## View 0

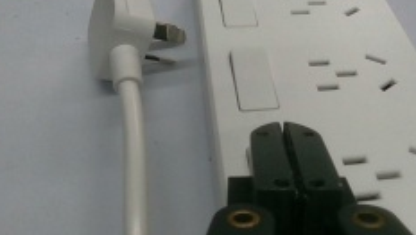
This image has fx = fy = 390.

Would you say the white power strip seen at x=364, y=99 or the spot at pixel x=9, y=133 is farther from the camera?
Looks like the spot at pixel x=9, y=133.
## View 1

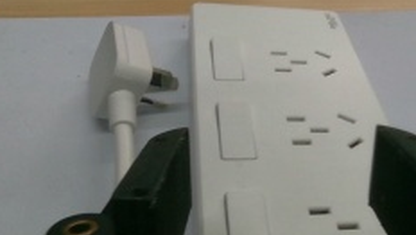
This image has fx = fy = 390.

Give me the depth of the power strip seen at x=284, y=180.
14.3 centimetres.
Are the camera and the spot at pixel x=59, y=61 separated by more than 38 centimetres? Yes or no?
No
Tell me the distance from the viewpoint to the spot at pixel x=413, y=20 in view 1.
Somewhere near 27.4 centimetres.
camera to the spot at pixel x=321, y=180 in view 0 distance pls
Its depth is about 7.8 centimetres.
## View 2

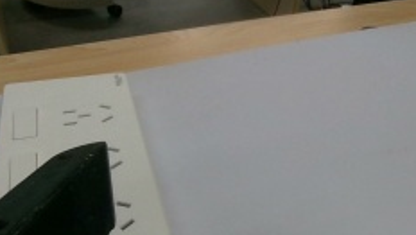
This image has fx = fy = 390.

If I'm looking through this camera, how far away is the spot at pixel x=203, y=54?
The depth is 43.2 centimetres.
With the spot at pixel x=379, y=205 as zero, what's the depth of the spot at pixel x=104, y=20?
Something like 149.7 centimetres.
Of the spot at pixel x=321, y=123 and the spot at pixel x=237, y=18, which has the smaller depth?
It's the spot at pixel x=321, y=123.
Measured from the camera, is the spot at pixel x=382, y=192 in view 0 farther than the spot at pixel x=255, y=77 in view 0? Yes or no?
No
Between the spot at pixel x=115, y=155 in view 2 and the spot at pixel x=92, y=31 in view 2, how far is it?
I'd say 153.1 centimetres.
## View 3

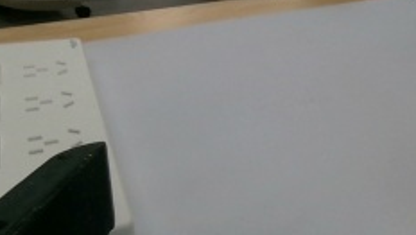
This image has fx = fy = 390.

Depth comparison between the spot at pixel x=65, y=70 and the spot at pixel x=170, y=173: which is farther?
It's the spot at pixel x=65, y=70.
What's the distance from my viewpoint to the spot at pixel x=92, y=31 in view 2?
Looks like 166.9 centimetres.
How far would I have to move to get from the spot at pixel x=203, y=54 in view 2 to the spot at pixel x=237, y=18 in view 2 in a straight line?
Best guess: 147.8 centimetres.
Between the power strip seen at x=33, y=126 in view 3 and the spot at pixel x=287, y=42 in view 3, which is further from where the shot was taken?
The spot at pixel x=287, y=42 in view 3.
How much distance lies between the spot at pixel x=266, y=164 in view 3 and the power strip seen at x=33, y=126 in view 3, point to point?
16.1 centimetres or so.
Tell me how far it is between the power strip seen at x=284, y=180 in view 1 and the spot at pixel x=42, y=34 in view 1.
Looks like 16.3 centimetres.
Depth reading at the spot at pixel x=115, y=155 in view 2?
The camera is 24.5 centimetres from the spot at pixel x=115, y=155 in view 2.
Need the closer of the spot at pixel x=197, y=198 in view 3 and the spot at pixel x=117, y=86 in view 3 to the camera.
The spot at pixel x=197, y=198 in view 3 is closer to the camera.
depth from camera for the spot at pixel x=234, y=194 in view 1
The spot at pixel x=234, y=194 in view 1 sits about 13.7 centimetres away.
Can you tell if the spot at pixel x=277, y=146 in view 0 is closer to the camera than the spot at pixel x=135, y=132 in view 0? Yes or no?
Yes
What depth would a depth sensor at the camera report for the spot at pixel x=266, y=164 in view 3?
Estimated at 28.5 centimetres.
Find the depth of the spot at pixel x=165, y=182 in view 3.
About 26.7 centimetres.
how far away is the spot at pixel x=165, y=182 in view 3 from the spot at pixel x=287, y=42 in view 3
24.9 centimetres
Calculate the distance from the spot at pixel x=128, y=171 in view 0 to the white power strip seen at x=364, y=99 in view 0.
I'd say 8.5 centimetres.
